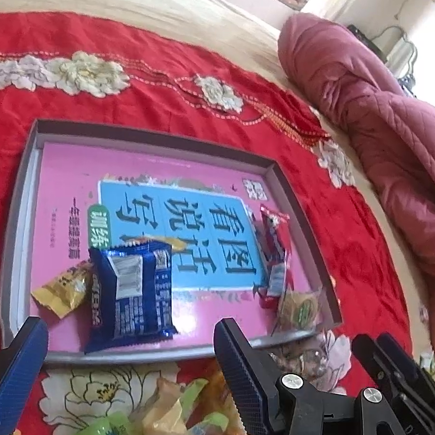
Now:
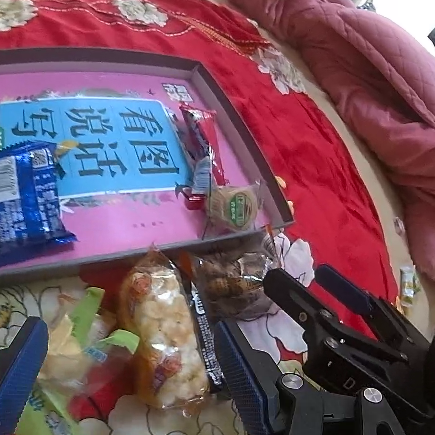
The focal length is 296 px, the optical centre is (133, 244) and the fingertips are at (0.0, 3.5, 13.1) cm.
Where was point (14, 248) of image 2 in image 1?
[128, 336]
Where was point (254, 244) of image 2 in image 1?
[311, 343]
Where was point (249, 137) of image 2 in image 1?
[313, 241]
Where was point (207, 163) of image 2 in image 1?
[282, 269]
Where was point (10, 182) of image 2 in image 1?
[136, 280]
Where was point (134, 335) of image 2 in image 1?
[225, 416]
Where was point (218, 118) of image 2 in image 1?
[289, 222]
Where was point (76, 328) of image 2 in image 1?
[183, 410]
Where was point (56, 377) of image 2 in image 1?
out of view
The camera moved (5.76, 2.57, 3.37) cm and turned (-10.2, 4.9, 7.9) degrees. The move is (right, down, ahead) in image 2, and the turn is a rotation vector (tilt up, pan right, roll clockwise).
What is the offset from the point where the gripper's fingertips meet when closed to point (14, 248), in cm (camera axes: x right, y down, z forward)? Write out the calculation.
Same point in image 1: (128, 336)
Lens distortion: too large to triangulate
Depth by eye ≈ 16.5 cm
Right of the camera ≈ -7.1 cm
Down from the camera ≈ 0.2 cm
Offset = (right, down, depth) − fingertips = (-7.1, 0.2, 16.5) − (0.0, 3.5, 13.1) = (-7.1, -3.3, 3.4) cm
If I closed now, would that point be between the fingertips? no
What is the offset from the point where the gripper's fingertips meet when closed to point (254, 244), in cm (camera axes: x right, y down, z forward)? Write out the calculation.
Same point in image 1: (311, 343)
Lens distortion: too large to triangulate
Depth by eye ≈ 20.8 cm
Right of the camera ≈ 9.0 cm
Down from the camera ≈ 0.0 cm
Offset = (right, down, depth) − fingertips = (9.0, 0.0, 20.8) − (0.0, 3.5, 13.1) = (9.0, -3.5, 7.7) cm
If I closed now, would that point be between the fingertips? no
